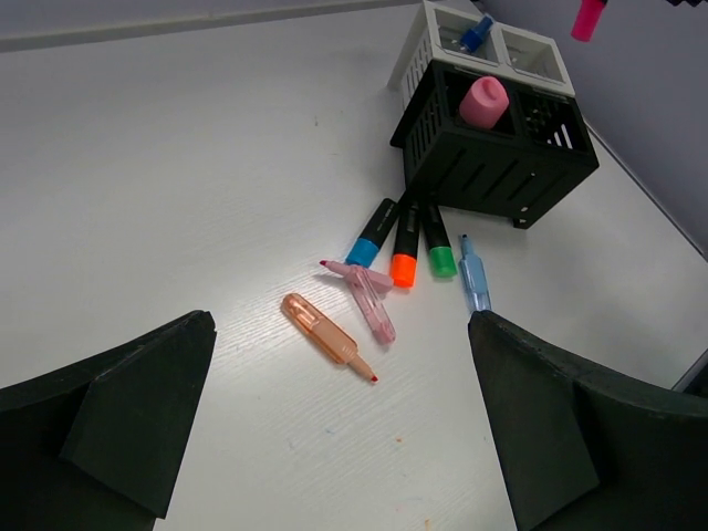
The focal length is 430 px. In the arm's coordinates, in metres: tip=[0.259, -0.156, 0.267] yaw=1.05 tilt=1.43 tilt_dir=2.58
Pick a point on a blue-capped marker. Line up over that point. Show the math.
Blue-capped marker: at (375, 232)
Spot straight below the gripper: (265, 440)
Gap right in the image ≈ 0.097 m
Gap up in the image ≈ 0.219 m
Image right, in the arm's axes = (cos(yaw), sin(yaw)) = (cos(1.05), sin(1.05)) = (0.498, 0.867)
Image up, in the arm's axes = (-sin(yaw), cos(yaw)) = (-0.867, 0.498)
Move = gap right * image right + gap up * image up = 0.097 * (0.498, 0.867) + 0.219 * (-0.867, 0.498) = (-0.142, 0.193) m
New position = tip + move = (0.259, -0.156) + (-0.142, 0.193) = (0.117, 0.037) m
Distance to move = sqrt((-0.142)^2 + 0.193^2) = 0.240 m
Lined up to begin with (within 0.02 m)? 0.240 >= 0.02, so no
